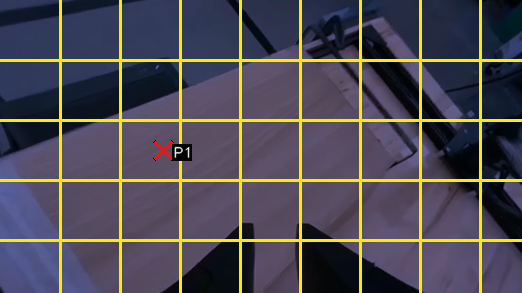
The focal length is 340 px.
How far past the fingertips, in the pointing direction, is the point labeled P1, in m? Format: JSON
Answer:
{"result_m": 0.197}
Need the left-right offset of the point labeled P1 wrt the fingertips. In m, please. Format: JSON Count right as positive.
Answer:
{"right_m": -0.087}
